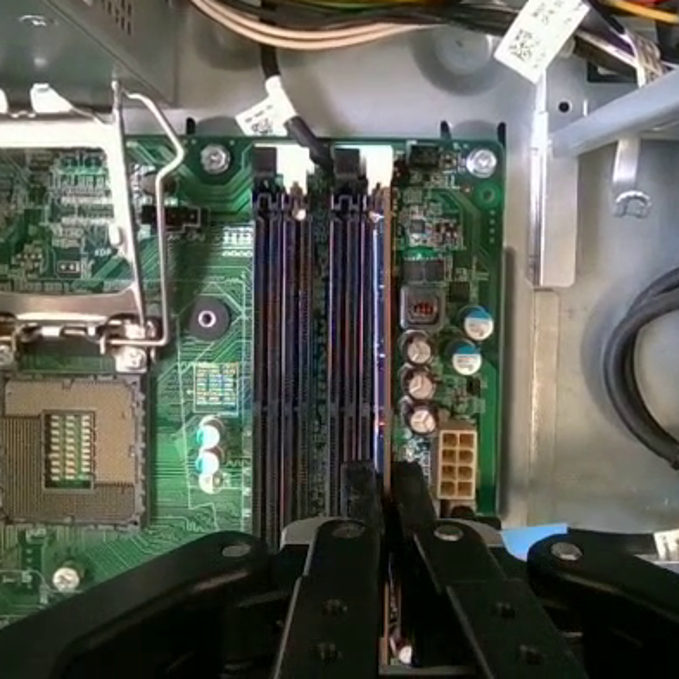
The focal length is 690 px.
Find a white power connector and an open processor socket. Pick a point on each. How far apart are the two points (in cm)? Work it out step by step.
White power connector: pixel (455, 460), depth ≈ 17.7 cm
Open processor socket: pixel (68, 444), depth ≈ 18.8 cm
Offset across the image ≈ 10.5 cm
Depth offset = 18.8 − 17.7 = 1.1 cm
Distance = √(offset across the image² + depth offset²) = √(10.5² + 1.1²) = 10.6 cm
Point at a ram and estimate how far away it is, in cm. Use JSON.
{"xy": [380, 353], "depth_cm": 17.4}
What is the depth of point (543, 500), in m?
0.204
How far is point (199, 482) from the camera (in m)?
0.189
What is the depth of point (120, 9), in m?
0.146
